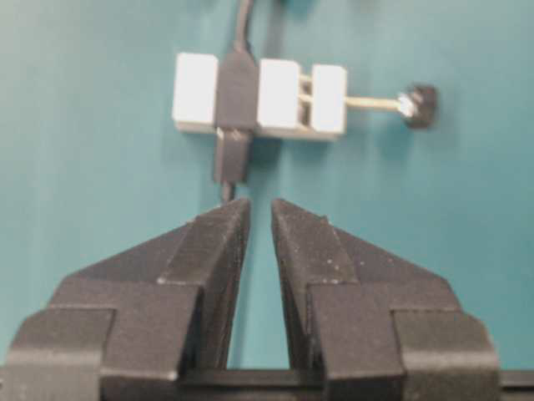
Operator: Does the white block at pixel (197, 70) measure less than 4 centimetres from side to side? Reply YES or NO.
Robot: YES.
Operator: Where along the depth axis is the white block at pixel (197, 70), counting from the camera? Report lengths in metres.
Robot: That's 0.229 metres.
